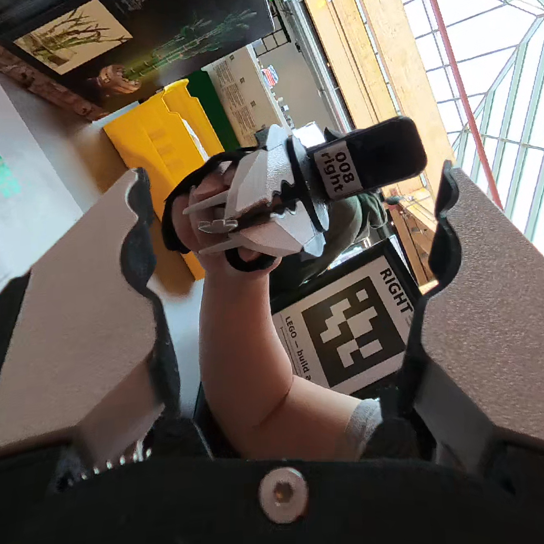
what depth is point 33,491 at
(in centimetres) 6.2
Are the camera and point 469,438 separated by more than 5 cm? Yes
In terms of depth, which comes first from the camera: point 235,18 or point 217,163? point 217,163
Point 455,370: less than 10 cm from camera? Yes
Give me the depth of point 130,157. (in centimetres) 57.6
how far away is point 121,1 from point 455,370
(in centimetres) 42.1
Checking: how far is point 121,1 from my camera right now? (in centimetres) 35.4
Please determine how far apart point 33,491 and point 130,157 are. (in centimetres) 57.3
